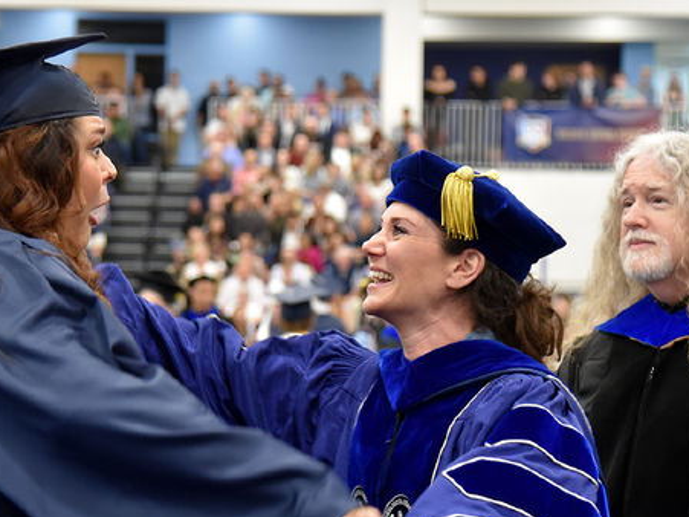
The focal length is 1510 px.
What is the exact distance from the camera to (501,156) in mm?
22477

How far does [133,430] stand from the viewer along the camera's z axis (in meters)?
2.28

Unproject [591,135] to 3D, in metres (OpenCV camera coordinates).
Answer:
(3.58, -1.78, 22.03)

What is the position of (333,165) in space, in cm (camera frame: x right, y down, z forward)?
(-15, -125, 2034)

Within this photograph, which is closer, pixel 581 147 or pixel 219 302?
pixel 219 302

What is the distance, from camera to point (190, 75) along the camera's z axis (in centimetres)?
3010

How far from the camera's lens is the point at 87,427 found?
2270 mm

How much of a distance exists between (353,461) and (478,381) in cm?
34

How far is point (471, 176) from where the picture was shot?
10.7ft

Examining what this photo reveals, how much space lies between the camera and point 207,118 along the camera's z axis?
82.6 feet

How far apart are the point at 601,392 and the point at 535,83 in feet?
81.4

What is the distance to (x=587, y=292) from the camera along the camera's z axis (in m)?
4.78

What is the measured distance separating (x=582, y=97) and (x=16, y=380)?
21.7m

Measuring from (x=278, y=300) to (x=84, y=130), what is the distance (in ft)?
25.3

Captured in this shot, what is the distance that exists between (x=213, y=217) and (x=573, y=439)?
1600 centimetres

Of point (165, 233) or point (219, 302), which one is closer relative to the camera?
point (219, 302)

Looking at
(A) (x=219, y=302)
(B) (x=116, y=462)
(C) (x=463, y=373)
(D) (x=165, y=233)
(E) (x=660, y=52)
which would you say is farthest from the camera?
(E) (x=660, y=52)

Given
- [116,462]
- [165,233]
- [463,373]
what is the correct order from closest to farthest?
[116,462]
[463,373]
[165,233]

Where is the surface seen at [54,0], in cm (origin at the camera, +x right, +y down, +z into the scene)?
(-449, -398, 2321)

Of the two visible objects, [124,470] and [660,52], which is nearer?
[124,470]

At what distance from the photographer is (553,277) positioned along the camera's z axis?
21.7m

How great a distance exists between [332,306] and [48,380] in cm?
1123

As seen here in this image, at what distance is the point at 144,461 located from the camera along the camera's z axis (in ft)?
7.52
